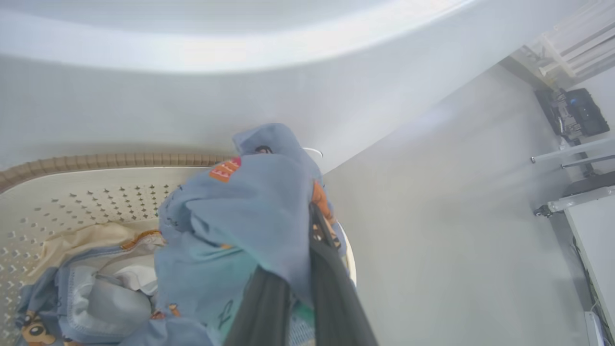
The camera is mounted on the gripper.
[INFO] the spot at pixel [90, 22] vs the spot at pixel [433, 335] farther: The spot at pixel [433, 335].
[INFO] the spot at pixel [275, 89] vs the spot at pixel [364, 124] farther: The spot at pixel [364, 124].
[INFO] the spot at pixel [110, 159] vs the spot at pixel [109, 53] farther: The spot at pixel [110, 159].
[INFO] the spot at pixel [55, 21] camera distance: 9.7 cm.
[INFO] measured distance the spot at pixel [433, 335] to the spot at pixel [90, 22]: 64.8 cm.
